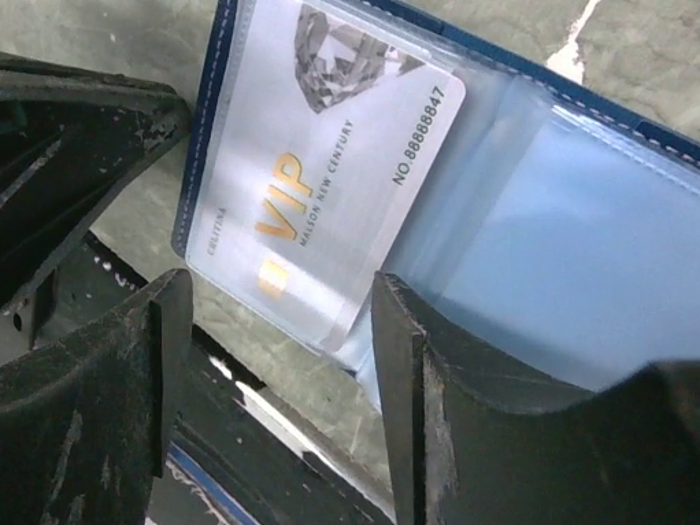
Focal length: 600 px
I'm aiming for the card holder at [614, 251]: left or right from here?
right
